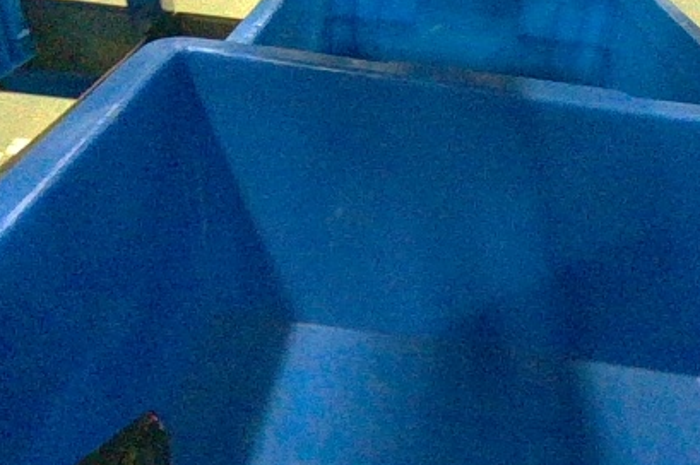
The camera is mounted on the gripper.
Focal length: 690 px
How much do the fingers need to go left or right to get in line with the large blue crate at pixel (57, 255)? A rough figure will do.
Left by 0.13 metres.
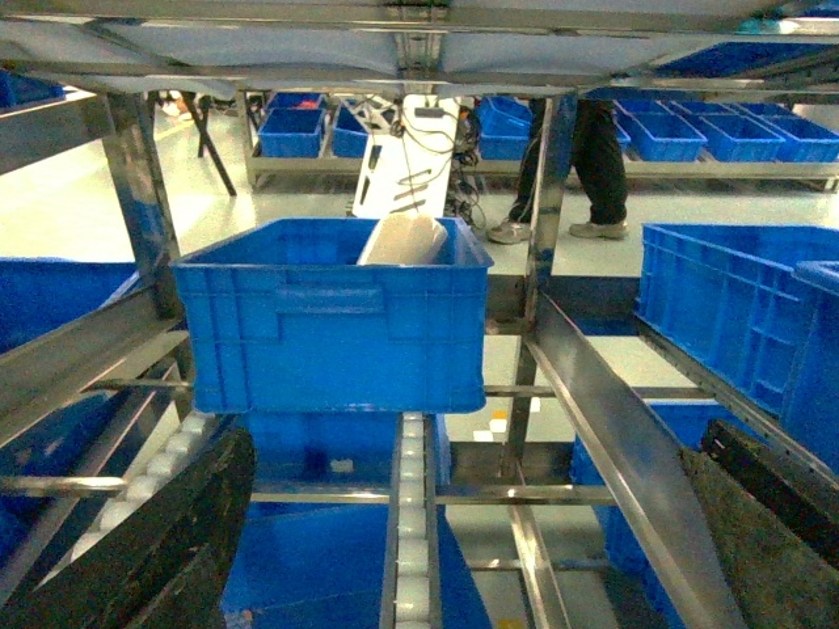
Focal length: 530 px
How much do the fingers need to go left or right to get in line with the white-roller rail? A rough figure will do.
Left by 0.02 metres.
